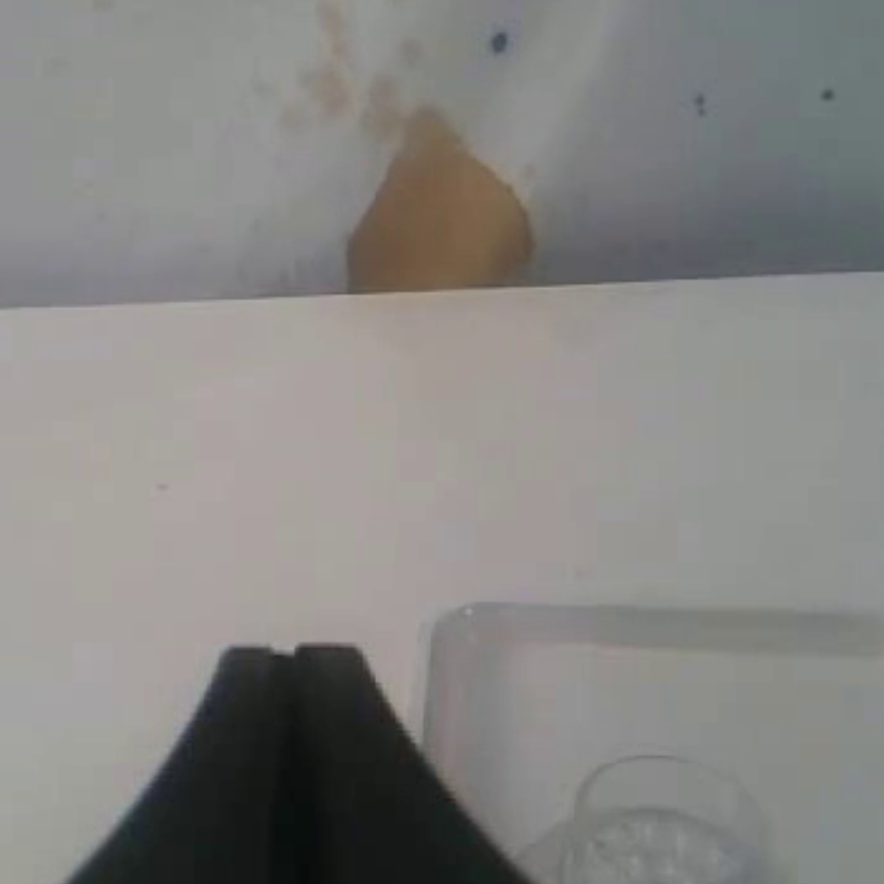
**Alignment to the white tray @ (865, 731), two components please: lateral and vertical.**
Right by 18 cm and down by 16 cm

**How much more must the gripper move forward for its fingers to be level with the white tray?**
About 22 cm

